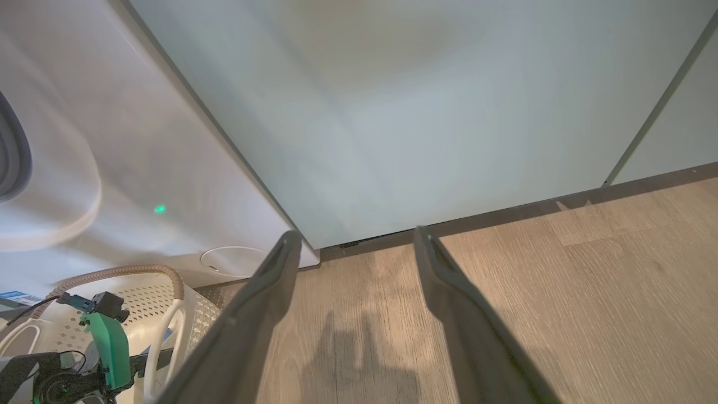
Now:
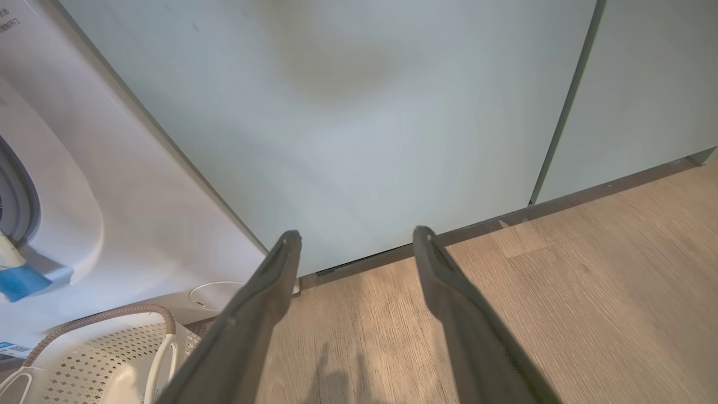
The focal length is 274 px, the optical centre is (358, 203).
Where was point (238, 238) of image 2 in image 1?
[252, 199]
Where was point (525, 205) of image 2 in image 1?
[595, 186]
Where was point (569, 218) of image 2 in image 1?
[641, 205]
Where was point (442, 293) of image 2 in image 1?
on the gripper
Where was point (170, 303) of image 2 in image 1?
[179, 265]
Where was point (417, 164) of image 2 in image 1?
[484, 119]
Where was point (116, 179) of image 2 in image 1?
[101, 115]
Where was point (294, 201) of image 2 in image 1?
[322, 158]
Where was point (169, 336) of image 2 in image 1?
[176, 302]
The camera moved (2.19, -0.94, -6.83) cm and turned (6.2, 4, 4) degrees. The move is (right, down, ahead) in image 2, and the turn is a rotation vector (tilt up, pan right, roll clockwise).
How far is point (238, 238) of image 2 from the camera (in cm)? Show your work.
Same point in image 1: (252, 199)
Lens distortion: small
Corrected for the turn = (252, 199) rotated by (-6.2, -4, -4) degrees = (230, 237)
Disparity in x = 230 − 238 = -8 px, too small to triangulate
Depth ≈ 36.7 cm
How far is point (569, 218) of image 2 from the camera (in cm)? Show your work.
Same point in image 1: (641, 205)
Lens distortion: too large to triangulate
Depth ≈ 53.1 cm
